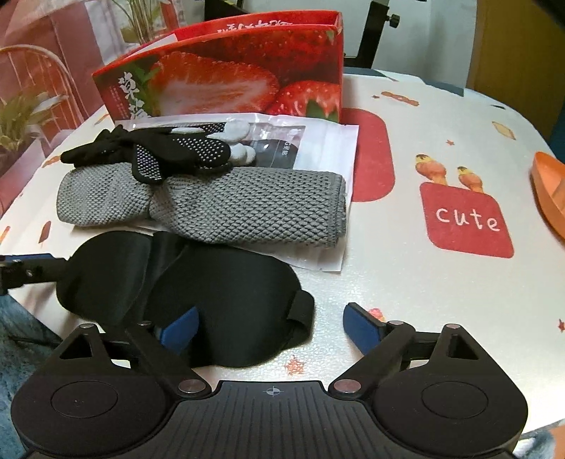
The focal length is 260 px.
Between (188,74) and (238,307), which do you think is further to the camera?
(188,74)

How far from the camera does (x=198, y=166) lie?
0.182 m

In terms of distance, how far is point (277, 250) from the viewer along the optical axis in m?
0.187

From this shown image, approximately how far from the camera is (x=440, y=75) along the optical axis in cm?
66.9

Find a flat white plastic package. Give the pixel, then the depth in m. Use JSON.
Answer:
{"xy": [318, 148], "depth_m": 0.223}

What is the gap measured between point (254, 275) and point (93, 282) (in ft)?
0.466

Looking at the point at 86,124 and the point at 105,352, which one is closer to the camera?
the point at 105,352

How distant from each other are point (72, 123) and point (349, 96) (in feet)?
1.960

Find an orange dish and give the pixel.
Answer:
[547,191]

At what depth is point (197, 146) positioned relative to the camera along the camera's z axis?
185mm

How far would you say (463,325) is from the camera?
13.8 cm

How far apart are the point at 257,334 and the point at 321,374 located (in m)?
0.046

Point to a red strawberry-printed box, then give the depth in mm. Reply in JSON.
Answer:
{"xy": [230, 78], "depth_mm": 223}

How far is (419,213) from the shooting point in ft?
0.642

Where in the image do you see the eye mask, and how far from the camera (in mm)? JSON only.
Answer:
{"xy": [212, 282], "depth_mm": 175}

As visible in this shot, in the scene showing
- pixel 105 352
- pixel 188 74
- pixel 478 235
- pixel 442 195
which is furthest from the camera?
pixel 188 74

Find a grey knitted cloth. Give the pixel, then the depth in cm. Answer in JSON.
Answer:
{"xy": [219, 208], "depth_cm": 17.8}

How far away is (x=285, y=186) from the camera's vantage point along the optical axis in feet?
0.545

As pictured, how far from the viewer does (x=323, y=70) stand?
0.653 ft

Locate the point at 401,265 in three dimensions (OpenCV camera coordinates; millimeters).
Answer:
(94, 13, 172)

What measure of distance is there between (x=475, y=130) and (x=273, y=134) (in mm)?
300

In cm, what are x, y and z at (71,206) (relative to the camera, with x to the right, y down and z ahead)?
(-20.5, -4.2, 21.4)
